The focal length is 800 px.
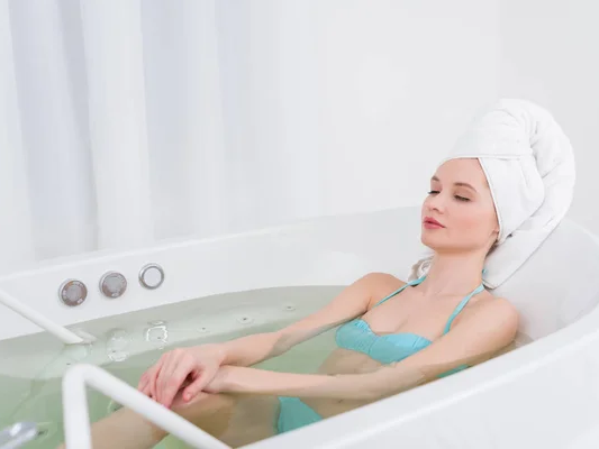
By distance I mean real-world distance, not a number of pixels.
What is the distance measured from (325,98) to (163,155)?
626 millimetres

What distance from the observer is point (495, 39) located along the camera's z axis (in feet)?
9.39

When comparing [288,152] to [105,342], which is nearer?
[105,342]

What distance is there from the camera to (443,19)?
289 cm

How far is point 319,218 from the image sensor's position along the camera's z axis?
199 centimetres

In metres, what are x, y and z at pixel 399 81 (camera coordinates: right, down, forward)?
(0.36, -0.51, 2.86)

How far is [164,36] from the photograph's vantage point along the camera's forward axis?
2284 millimetres

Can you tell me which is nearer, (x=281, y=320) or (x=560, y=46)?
(x=281, y=320)

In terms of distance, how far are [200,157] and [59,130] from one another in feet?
1.35

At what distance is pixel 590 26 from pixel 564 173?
1030 millimetres

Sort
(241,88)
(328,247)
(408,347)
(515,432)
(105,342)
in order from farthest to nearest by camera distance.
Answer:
1. (241,88)
2. (328,247)
3. (105,342)
4. (408,347)
5. (515,432)

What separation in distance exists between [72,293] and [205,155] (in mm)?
762

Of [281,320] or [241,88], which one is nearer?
[281,320]

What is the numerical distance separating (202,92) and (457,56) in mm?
1084

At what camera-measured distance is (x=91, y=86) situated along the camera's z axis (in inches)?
82.9

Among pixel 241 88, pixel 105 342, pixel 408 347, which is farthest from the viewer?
pixel 241 88

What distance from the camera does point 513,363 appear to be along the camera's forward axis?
3.55 ft

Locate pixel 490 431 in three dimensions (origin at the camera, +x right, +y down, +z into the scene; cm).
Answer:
(25, 27, 105)

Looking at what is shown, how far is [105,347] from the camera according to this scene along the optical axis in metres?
1.64

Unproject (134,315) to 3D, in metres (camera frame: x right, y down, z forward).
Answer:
(-0.36, 0.20, 1.76)

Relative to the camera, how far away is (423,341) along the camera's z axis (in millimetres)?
1402

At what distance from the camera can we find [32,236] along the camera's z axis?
216 centimetres

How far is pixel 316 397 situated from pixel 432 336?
0.30 m
